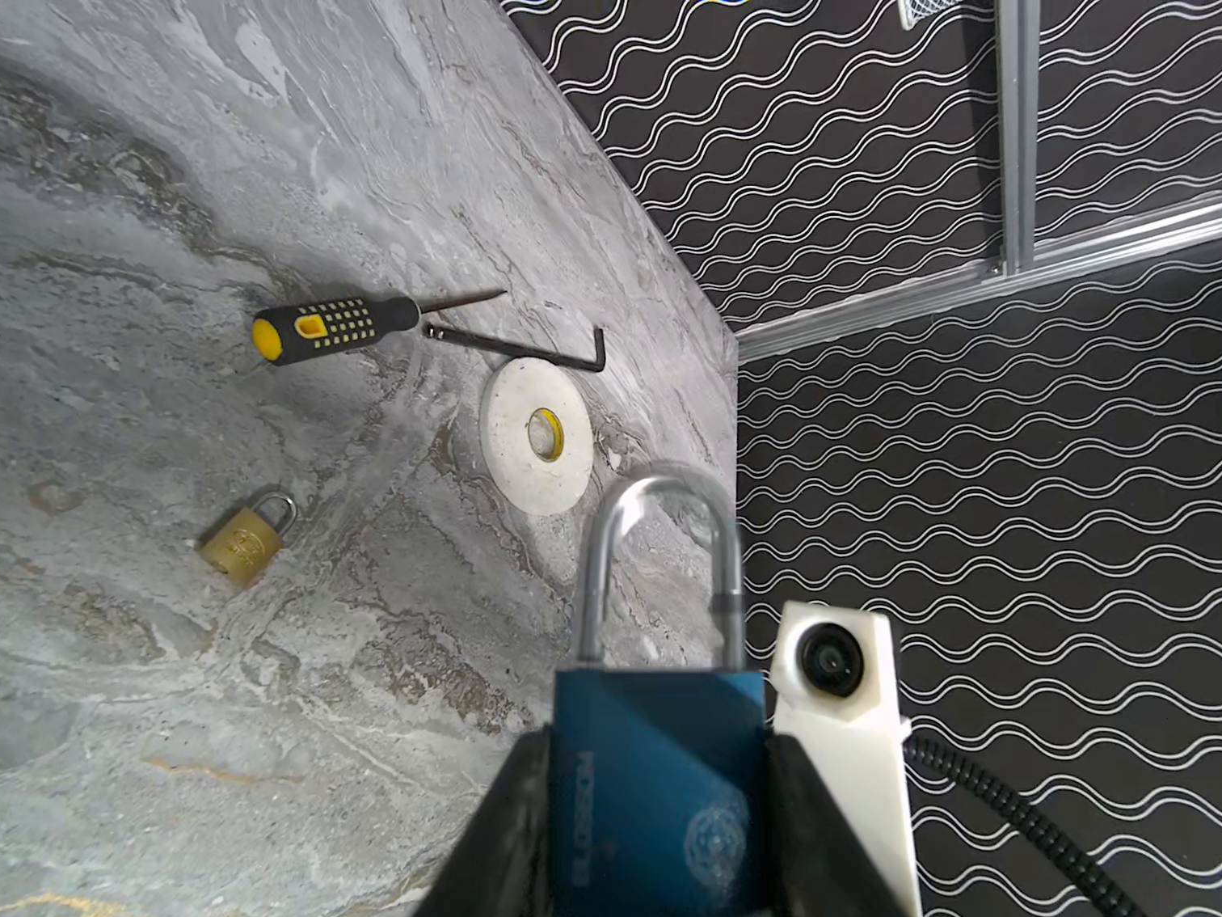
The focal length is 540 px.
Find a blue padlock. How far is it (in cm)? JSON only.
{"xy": [657, 736], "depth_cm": 8.6}
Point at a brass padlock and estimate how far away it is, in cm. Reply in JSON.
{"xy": [242, 547], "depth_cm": 24.7}
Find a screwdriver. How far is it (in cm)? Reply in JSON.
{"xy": [301, 331], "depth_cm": 26.5}
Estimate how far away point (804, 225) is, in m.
0.715
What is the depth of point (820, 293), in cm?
82.3
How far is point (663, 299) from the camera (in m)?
0.669
